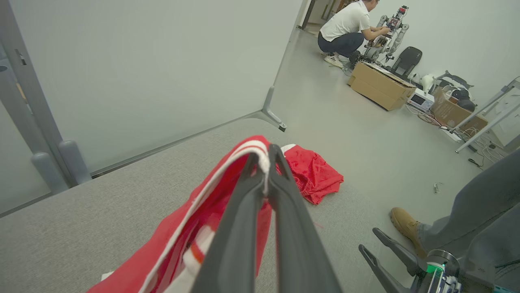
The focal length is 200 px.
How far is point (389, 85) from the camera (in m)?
2.121
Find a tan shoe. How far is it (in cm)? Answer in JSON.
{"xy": [404, 221], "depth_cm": 88.3}
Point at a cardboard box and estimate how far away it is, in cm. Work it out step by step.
Location: (379, 85)
Edge pixels: (352, 73), (406, 102)
Apparent size = √((406 - 352)² + (102 - 73)²) = 61 px
Physical size ≈ 69.3 cm
Distance = focal length · physical size / apparent size = 200 · 69.3 / 61 = 227.2 cm
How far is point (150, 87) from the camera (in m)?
0.632
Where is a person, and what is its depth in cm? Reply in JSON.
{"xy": [345, 28], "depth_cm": 283.4}
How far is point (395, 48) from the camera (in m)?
3.232
